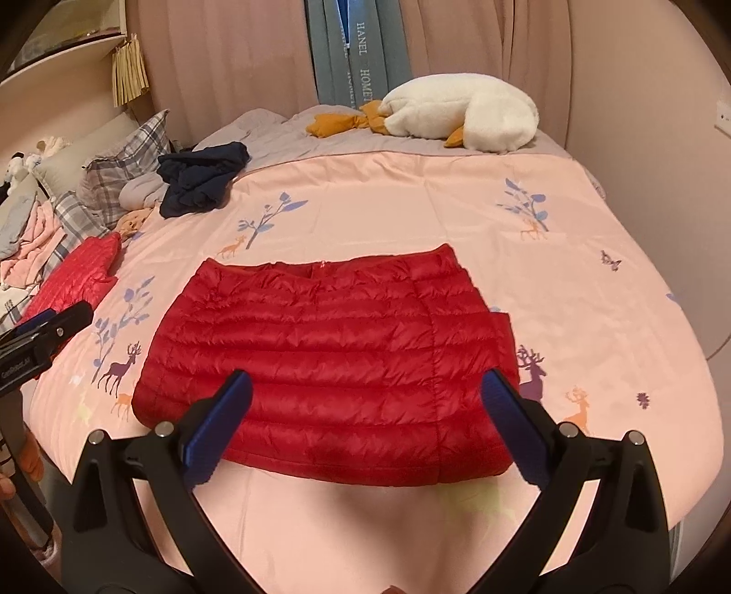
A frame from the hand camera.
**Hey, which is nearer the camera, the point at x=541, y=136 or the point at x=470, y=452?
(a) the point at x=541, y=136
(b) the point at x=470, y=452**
b

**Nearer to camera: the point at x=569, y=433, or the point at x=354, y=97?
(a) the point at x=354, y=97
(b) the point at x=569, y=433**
b

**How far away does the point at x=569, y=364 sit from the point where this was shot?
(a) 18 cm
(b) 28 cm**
b

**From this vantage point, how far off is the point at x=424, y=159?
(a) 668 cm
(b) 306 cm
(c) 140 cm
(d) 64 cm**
d

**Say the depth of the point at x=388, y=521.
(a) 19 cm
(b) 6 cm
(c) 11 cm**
a

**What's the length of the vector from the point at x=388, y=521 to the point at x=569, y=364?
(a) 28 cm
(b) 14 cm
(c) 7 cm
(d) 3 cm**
a

